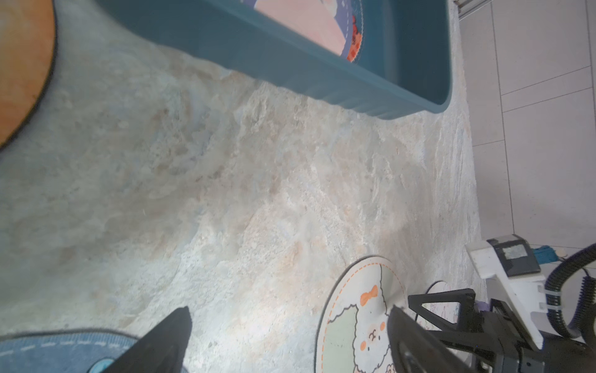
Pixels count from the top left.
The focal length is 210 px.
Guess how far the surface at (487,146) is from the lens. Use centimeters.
approximately 51.8 cm
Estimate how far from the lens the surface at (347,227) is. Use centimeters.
approximately 23.8 cm
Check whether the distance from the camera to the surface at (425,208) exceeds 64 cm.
no
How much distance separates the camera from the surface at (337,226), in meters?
approximately 0.229 m
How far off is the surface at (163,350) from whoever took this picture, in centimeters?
approximately 7.2 cm
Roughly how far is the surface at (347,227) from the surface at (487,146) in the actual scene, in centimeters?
approximately 52.7 cm
